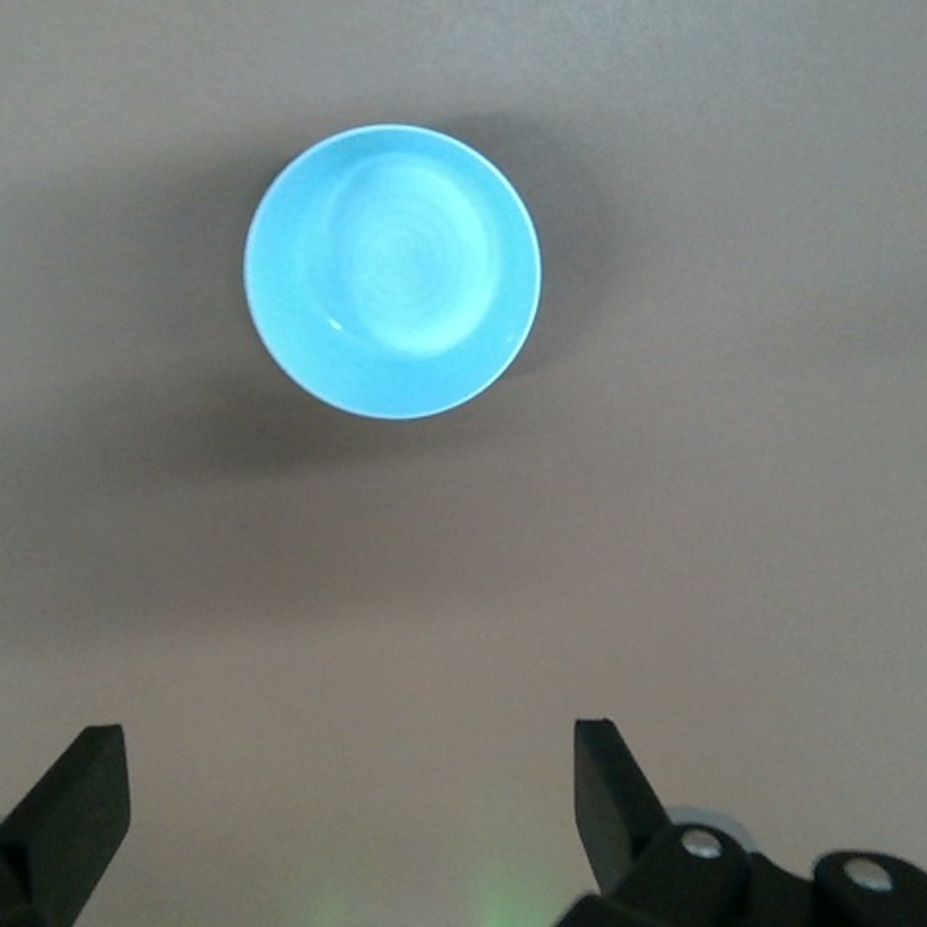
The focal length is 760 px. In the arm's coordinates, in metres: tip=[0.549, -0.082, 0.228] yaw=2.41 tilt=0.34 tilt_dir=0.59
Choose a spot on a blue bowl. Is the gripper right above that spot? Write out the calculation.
Blue bowl: pixel (393, 270)
Where the gripper would land: (409, 405)
Offset right in the picture: about -0.010 m
Offset up in the picture: about 0.052 m
Picture right, in the arm's axes = (cos(yaw), sin(yaw)) = (cos(2.41), sin(2.41)) = (-0.744, 0.668)
Picture up, in the arm's axes = (-sin(yaw), cos(yaw)) = (-0.668, -0.744)
Move = offset right * picture right + offset up * picture up = -0.010 * (-0.744, 0.668) + 0.052 * (-0.668, -0.744) = (-0.027, -0.045) m
New position = tip + move = (0.549, -0.082) + (-0.027, -0.045) = (0.522, -0.127) m
Distance to move = sqrt((-0.027)^2 + (-0.045)^2) = 0.052 m
Lined up (within 0.02 m)? 0.052 >= 0.02, so no
